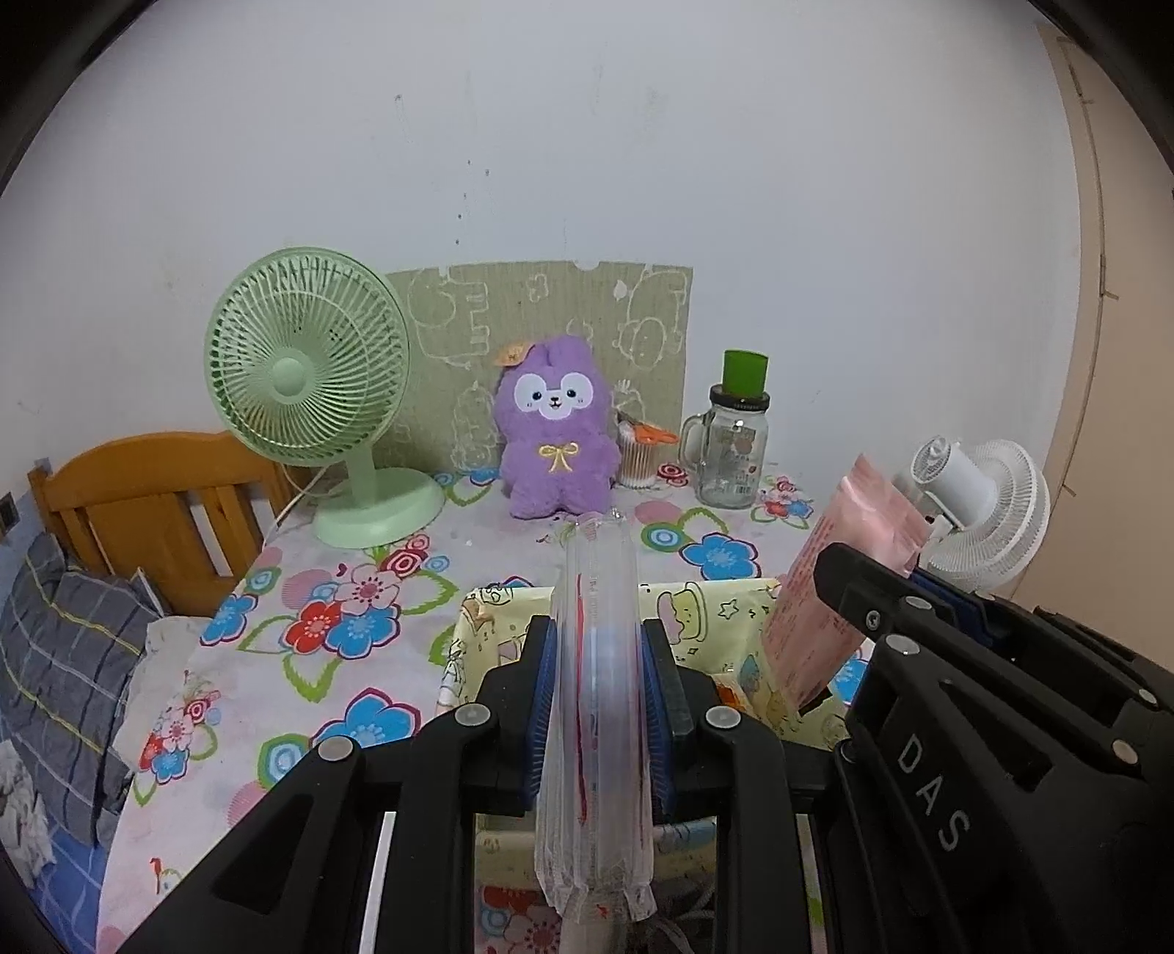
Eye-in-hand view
Prompt: Can you tell me which is farther away, the green desk fan near (309, 382) or the cotton swab cup near (639, 459)?
1. the green desk fan
2. the cotton swab cup
Response: 2.

Prompt: How far into the scene is the floral cloth near (353, 632), counting from the camera?
1. 17.7 centimetres
2. 34.6 centimetres
Response: 2.

Prompt: i need the depth for the cardboard panel near (544, 309)
1. 106.4 centimetres
2. 13.3 centimetres
3. 26.5 centimetres
4. 53.2 centimetres
Response: 4.

Prompt: the yellow printed fabric basket near (500, 624) or the purple plush toy near (556, 434) nearer to camera
1. the purple plush toy
2. the yellow printed fabric basket
Response: 2.

Prompt: How far is the floral cloth near (353, 632) away from the green desk fan near (309, 382)?
1. 6.8 centimetres
2. 12.2 centimetres
3. 22.0 centimetres
4. 39.4 centimetres
Response: 3.

Prompt: The purple plush toy near (556, 434) width?
1. 3.0 centimetres
2. 13.0 centimetres
3. 6.3 centimetres
Response: 2.

